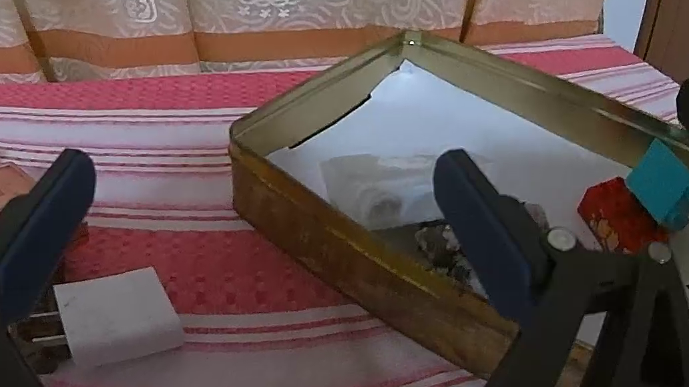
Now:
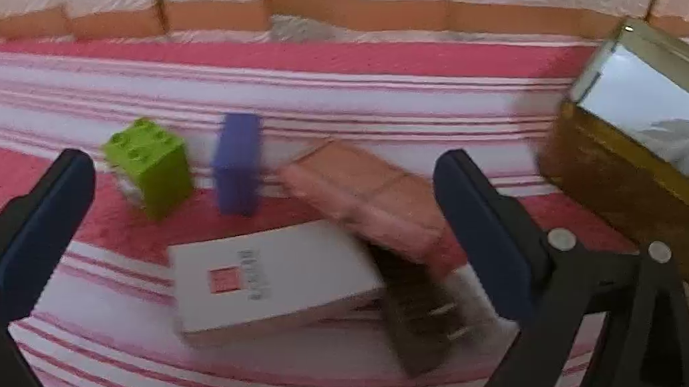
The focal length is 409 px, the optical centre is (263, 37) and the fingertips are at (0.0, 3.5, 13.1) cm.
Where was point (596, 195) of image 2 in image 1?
[285, 237]
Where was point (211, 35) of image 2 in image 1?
out of view
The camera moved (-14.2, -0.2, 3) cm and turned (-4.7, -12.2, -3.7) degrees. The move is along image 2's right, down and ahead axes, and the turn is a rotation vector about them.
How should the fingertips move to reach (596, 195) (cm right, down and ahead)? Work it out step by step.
Same point in image 1: (285, 237)
Lens distortion: too large to triangulate
Depth by eye ≈ 15.7 cm
Right of the camera ≈ 18.5 cm
Down from the camera ≈ 8.8 cm
Offset = (right, down, depth) - fingertips = (18.5, 8.8, 15.7) - (0.0, 3.5, 13.1) = (18.5, 5.3, 2.6) cm
Between the fingers? no
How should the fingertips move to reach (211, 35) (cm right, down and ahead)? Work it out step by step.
Same point in image 1: out of view, so can't triangulate
Depth by eye ≈ 34.9 cm
Right of the camera = (x - centre x) · depth / focal length = (211 - 263) · 34.9 / 409 = -4.4 cm
Down from the camera = (y - centre y) · depth / focal length = (35 - 37) · 34.9 / 409 = -0.2 cm
Offset = (right, down, depth) - fingertips = (-4.4, -0.2, 34.9) - (0.0, 3.5, 13.1) = (-4.4, -3.7, 21.8) cm
Between the fingers? no
